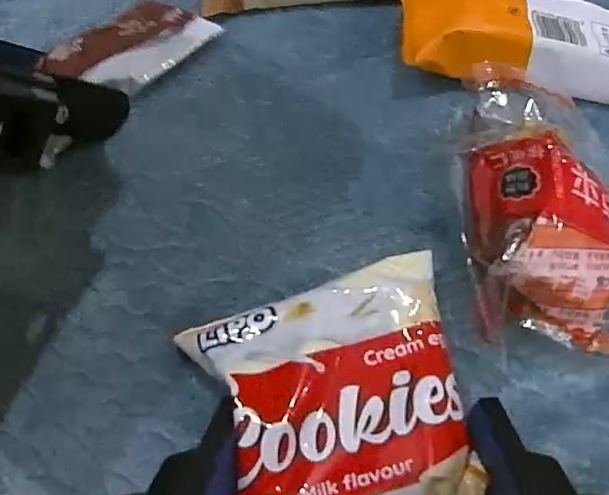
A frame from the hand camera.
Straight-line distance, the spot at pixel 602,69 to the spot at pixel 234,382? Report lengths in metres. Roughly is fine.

0.15

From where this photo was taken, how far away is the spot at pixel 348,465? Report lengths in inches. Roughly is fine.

4

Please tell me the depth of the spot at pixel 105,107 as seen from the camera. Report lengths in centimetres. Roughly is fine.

16

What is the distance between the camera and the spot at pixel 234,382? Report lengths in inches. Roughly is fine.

4

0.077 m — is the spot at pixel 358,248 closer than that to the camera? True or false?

False

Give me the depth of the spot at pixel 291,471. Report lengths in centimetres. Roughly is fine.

10

